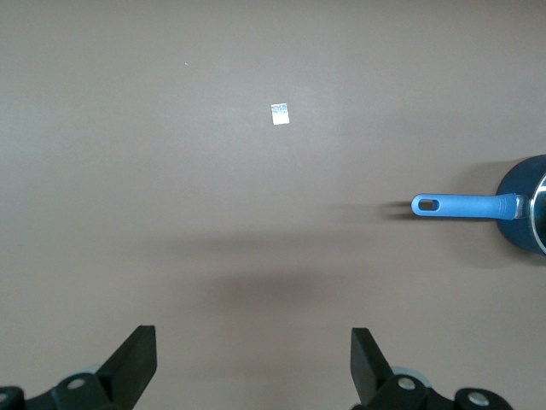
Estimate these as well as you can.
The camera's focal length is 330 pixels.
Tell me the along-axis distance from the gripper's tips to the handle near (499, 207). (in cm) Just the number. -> 30.0
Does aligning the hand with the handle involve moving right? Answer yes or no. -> yes
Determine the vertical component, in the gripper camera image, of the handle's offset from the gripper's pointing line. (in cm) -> 3.8 up
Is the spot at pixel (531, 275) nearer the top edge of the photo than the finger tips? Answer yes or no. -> yes
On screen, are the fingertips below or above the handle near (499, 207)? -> below
